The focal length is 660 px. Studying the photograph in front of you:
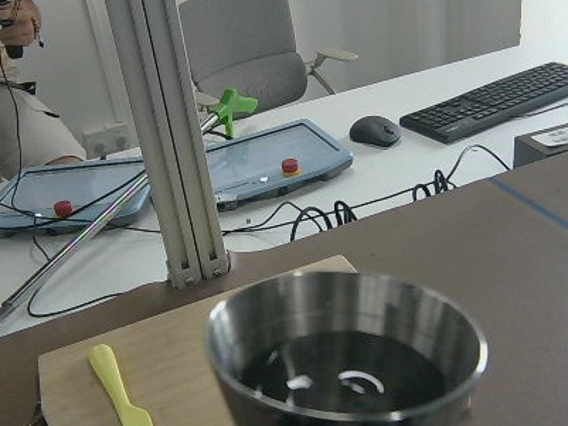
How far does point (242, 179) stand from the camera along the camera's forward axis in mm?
1142

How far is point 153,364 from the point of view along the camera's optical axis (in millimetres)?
608

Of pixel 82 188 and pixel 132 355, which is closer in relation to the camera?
pixel 132 355

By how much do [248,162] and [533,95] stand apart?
0.592 m

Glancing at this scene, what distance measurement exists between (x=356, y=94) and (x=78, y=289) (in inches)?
32.22

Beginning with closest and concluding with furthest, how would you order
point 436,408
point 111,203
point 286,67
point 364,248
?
point 436,408, point 364,248, point 111,203, point 286,67

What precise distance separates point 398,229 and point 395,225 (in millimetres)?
12

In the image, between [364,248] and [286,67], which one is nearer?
[364,248]

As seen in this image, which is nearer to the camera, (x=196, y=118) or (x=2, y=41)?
(x=196, y=118)

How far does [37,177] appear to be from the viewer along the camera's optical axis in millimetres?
1249

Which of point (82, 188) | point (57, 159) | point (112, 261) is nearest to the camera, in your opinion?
point (112, 261)

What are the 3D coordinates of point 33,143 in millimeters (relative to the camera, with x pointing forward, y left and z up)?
(1432, 547, 152)

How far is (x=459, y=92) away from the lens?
56.54 inches

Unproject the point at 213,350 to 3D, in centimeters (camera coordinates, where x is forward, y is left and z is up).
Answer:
(22.2, 2.4, -4.6)

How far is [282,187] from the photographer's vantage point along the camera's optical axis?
3.635ft

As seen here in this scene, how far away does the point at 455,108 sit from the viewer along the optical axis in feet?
4.309

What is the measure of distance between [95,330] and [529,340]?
0.426 meters

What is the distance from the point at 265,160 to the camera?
1192 mm

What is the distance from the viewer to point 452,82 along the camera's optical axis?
4.907 feet

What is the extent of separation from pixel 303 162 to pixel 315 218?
0.210 m

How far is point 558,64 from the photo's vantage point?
145.3 cm

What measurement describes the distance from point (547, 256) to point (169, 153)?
412 millimetres

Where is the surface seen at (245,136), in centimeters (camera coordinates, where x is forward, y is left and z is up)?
(130.0, 7.6, 15.1)
